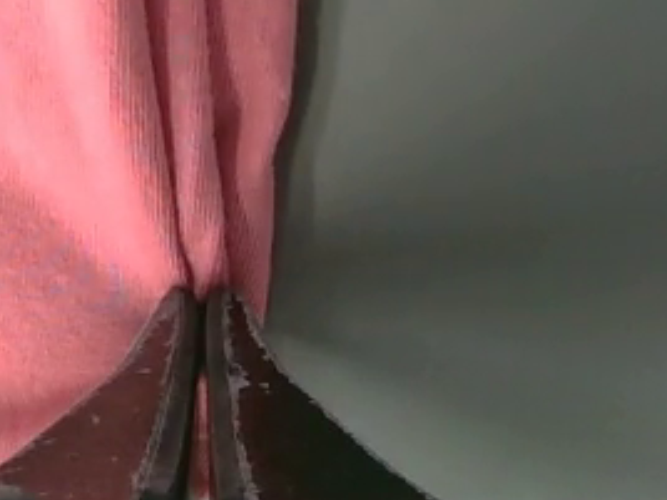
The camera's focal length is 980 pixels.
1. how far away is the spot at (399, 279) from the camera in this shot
~14.2 centimeters
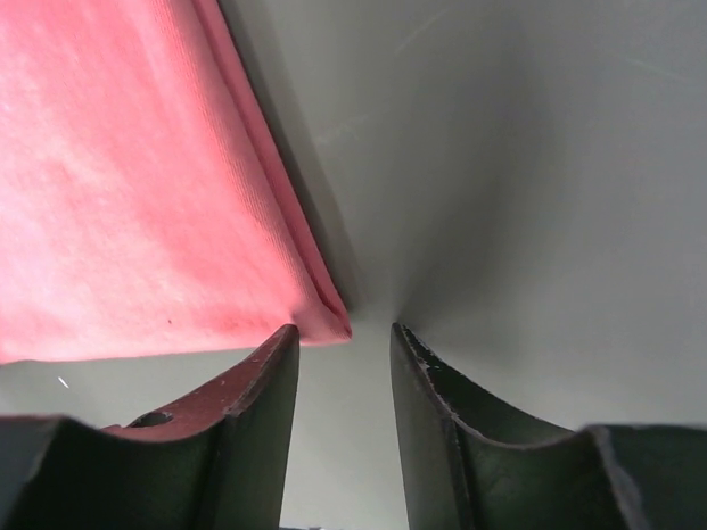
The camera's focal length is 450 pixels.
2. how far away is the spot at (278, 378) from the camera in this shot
~10.4 centimeters
